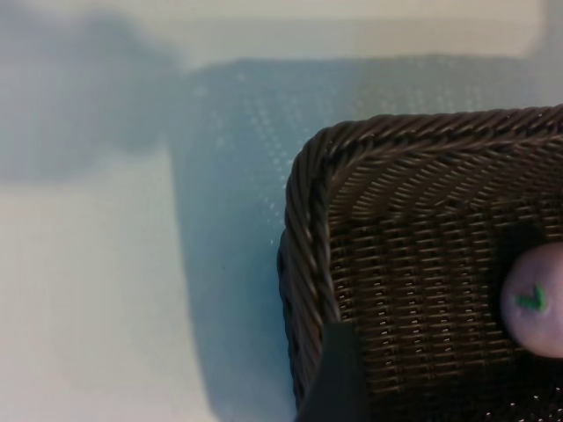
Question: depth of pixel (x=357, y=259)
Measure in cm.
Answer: Around 23.8 cm

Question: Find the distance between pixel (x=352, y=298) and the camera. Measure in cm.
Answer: Around 23.5 cm

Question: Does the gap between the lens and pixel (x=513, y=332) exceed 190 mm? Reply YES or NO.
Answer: YES

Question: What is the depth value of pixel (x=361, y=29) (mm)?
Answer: Around 264 mm

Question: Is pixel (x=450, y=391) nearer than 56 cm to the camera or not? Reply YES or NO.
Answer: YES

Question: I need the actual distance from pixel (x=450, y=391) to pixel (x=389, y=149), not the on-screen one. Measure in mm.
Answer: Around 152 mm

